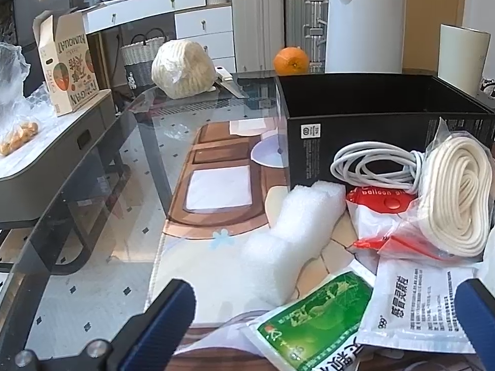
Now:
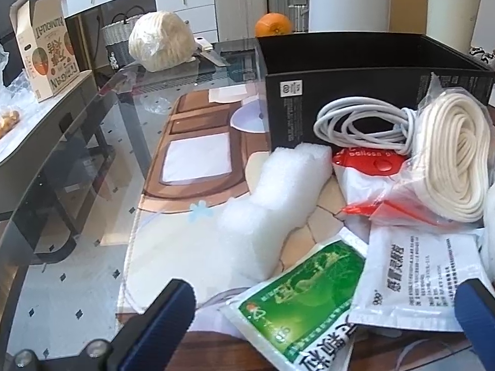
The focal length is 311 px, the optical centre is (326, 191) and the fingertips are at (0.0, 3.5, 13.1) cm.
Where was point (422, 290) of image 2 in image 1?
[423, 316]
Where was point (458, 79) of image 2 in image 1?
[464, 122]
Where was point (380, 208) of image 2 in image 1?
[387, 242]
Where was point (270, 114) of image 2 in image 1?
[290, 153]
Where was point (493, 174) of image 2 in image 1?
out of view
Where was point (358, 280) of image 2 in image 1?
[365, 307]
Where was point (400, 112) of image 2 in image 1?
[409, 155]
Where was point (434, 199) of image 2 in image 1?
[437, 235]
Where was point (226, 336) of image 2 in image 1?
[244, 352]
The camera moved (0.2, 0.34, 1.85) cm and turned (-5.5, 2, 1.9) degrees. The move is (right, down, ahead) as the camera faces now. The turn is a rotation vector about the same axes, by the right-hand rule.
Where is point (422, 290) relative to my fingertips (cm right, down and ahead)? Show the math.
In image 1: (423, 316)
Lens distortion: too large to triangulate
Depth by eye ≈ 13.4 cm
Right of the camera ≈ 4.5 cm
Down from the camera ≈ 4.6 cm
From the fingertips = (right, down, depth) − fingertips = (4.5, 4.6, 13.4) − (0.0, 3.5, 13.1) = (4.5, 1.1, 0.3) cm
Between the fingers? maybe
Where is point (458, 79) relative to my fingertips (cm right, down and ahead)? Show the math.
In image 1: (464, 122)
Lens distortion: too large to triangulate
Depth by eye ≈ 20.4 cm
Right of the camera ≈ 9.8 cm
Down from the camera ≈ -8.3 cm
From the fingertips = (right, down, depth) − fingertips = (9.8, -8.3, 20.4) − (0.0, 3.5, 13.1) = (9.8, -11.8, 7.3) cm
Between the fingers? no
